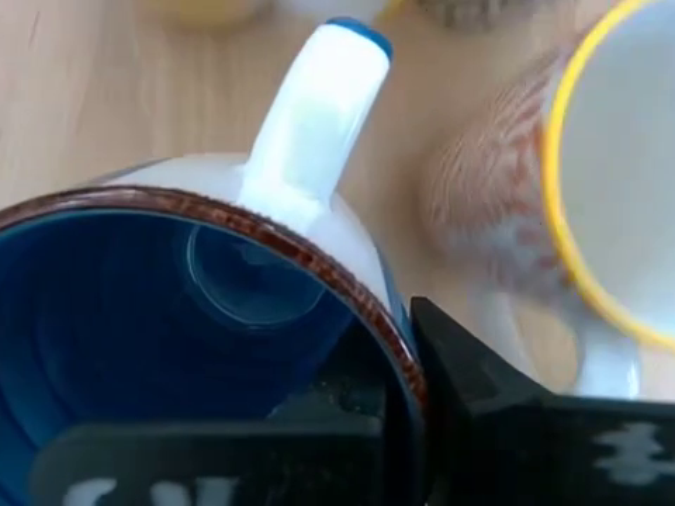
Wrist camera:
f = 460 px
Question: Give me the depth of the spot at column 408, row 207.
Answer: About 21.0 cm

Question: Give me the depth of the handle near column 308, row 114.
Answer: About 8.6 cm

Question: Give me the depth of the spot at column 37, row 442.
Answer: About 10.3 cm

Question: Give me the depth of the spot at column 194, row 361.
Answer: About 13.1 cm

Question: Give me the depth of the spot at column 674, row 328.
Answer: About 10.4 cm

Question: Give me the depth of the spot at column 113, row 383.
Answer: About 11.8 cm

